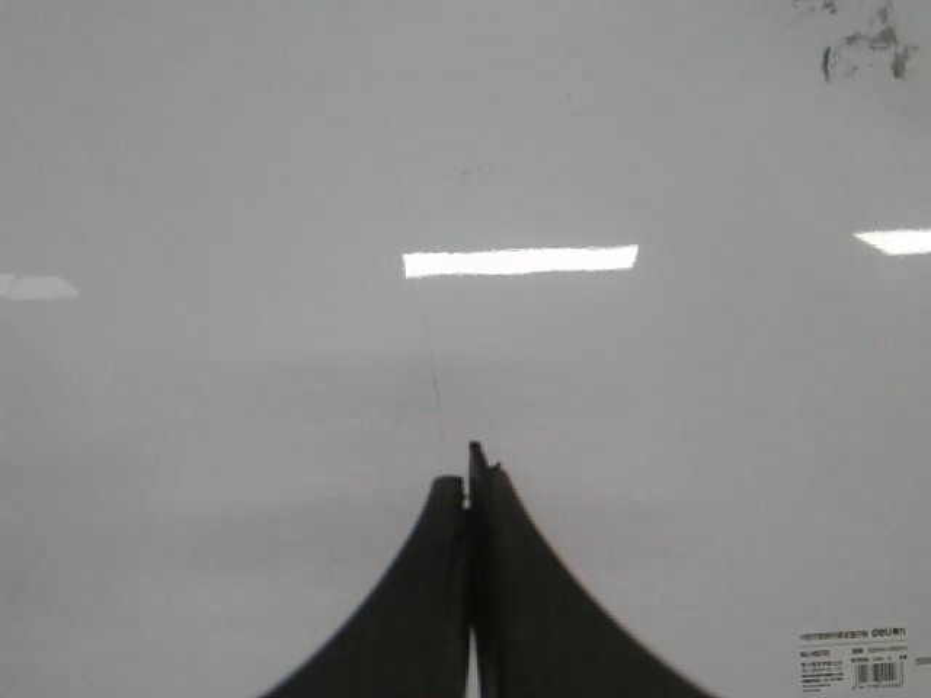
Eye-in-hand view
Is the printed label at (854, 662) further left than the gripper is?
no
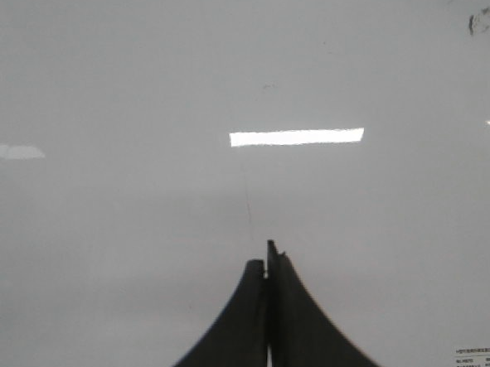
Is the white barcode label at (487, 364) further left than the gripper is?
no
